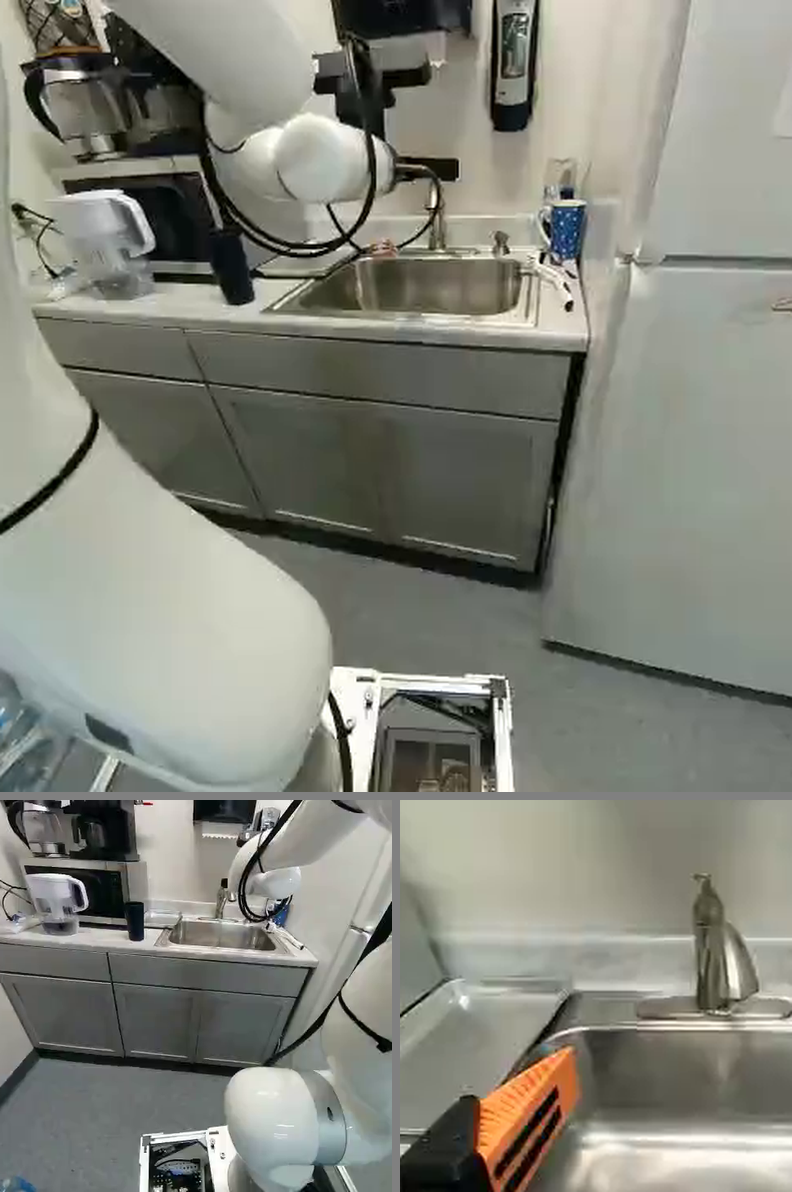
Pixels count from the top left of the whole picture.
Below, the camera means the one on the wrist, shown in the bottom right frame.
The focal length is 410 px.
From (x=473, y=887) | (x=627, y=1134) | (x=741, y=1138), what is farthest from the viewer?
(x=473, y=887)

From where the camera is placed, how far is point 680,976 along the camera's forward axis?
28.66 inches

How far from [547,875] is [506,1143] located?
2.110 ft

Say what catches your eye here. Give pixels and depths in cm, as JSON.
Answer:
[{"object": "faucet", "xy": [716, 959], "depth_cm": 41.7}, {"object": "shallow metal tray", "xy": [436, 1047], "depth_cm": 71.4}, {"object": "sink basin", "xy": [634, 1161], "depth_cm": 69.2}]

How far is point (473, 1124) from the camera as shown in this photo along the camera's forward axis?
142mm

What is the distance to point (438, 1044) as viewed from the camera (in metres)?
0.721

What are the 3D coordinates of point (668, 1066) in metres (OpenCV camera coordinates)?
(0.116, 0.116, 0.669)

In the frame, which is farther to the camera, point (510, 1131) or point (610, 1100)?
point (610, 1100)

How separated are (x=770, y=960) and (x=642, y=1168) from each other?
15.75 inches

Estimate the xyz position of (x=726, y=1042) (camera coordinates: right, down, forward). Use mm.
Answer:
(199, 76, 617)

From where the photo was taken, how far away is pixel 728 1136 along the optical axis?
662 millimetres

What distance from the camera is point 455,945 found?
0.840 meters

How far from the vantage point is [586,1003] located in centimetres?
74.3

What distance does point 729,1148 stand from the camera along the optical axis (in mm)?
656

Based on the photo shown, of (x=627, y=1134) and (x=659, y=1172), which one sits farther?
(x=627, y=1134)

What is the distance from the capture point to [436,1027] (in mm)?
764

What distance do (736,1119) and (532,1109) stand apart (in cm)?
58.6

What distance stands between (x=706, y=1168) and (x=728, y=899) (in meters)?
0.443
